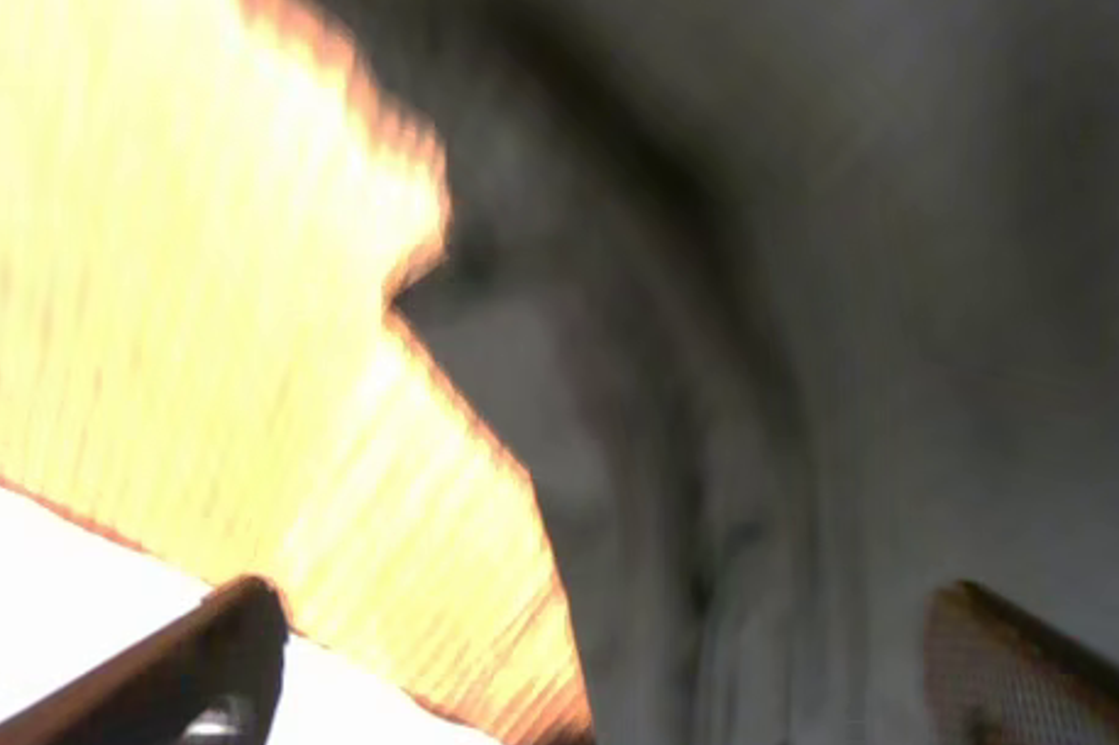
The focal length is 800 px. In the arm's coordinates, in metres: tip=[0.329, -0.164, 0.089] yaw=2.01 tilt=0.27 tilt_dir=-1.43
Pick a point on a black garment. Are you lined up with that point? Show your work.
Black garment: pixel (900, 311)
Spot straight below the gripper: (715, 340)
Error right in the picture ≈ 0.039 m
Error up in the picture ≈ 0.010 m
Picture right, in the arm's axes = (cos(yaw), sin(yaw)) = (cos(2.01), sin(2.01)) = (-0.425, 0.905)
Picture up, in the arm's axes = (-sin(yaw), cos(yaw)) = (-0.905, -0.425)
Move = error right * picture right + error up * picture up = 0.039 * (-0.425, 0.905) + 0.010 * (-0.905, -0.425) = (-0.026, 0.031) m
New position = tip + move = (0.329, -0.164) + (-0.026, 0.031) = (0.303, -0.133) m
Distance to move = sqrt((-0.026)^2 + 0.031^2) = 0.040 m
Lined up (within 0.02 m)? 0.040 >= 0.02, so no
